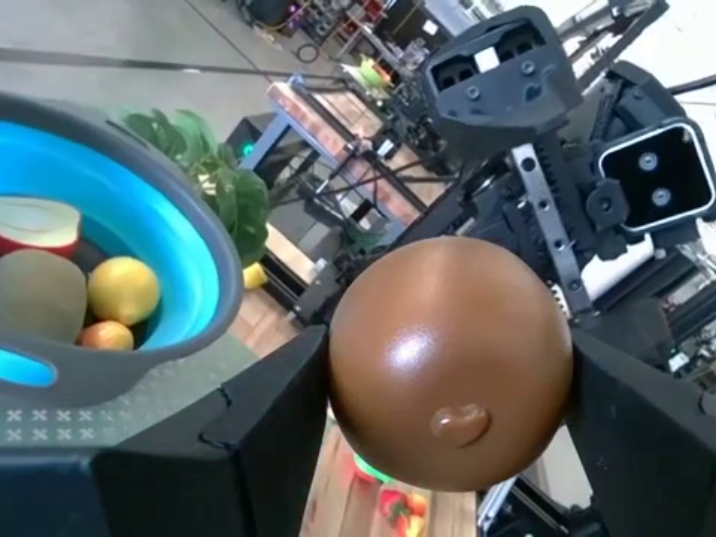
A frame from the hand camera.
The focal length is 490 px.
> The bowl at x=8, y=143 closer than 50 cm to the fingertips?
Yes.
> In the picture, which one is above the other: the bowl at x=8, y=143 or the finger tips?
The bowl at x=8, y=143.
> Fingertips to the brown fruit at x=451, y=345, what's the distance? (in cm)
2.8
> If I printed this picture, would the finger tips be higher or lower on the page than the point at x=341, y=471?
Higher.
